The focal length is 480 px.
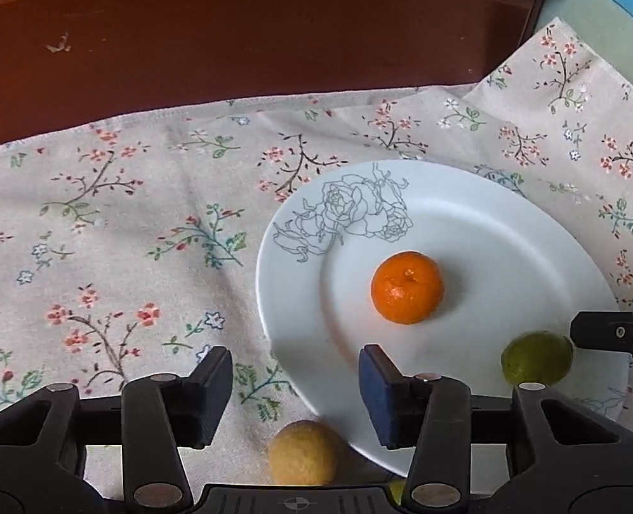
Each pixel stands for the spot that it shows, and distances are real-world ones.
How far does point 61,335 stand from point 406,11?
0.304 meters

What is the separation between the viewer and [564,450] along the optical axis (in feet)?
0.225

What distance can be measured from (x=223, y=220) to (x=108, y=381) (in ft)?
0.358

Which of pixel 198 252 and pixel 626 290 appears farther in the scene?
pixel 626 290

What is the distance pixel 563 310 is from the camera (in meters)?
0.245

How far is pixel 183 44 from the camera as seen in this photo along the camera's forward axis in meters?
0.266

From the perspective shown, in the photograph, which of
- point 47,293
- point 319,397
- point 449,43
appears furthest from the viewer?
point 449,43

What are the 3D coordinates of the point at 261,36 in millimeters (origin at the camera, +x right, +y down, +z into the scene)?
(-35, -143, 284)

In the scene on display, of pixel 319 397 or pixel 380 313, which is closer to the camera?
pixel 319 397

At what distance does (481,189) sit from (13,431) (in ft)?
0.943

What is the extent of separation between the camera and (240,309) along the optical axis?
0.218 meters

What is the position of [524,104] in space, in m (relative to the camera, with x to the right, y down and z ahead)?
(0.182, -0.131, 0.370)

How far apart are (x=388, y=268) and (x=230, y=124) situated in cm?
14.9

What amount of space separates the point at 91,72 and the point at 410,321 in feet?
0.766

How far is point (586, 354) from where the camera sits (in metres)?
0.219

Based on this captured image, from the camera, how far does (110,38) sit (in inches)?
9.50

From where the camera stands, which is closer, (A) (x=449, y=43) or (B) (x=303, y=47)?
(B) (x=303, y=47)

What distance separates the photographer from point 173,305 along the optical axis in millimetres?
210

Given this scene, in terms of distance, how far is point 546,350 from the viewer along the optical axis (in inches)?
7.64

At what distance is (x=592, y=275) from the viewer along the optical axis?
0.255m

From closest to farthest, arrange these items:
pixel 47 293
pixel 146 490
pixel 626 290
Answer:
pixel 146 490, pixel 47 293, pixel 626 290

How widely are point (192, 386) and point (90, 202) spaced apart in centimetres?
18.0

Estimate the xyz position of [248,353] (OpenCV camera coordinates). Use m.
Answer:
(-0.029, 0.042, 0.203)
